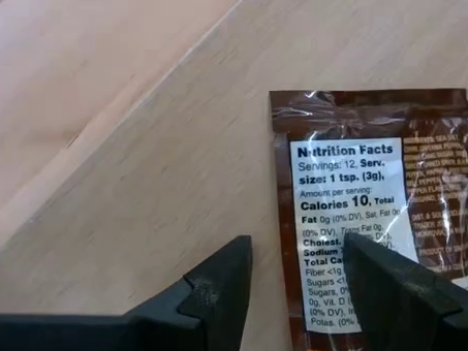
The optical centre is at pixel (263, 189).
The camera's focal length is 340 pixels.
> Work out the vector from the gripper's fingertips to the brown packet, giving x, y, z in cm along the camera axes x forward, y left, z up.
(-0.2, -2.8, 3.0)
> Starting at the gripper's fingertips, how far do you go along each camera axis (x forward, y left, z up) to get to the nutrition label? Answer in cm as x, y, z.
(-0.5, -1.7, 2.3)
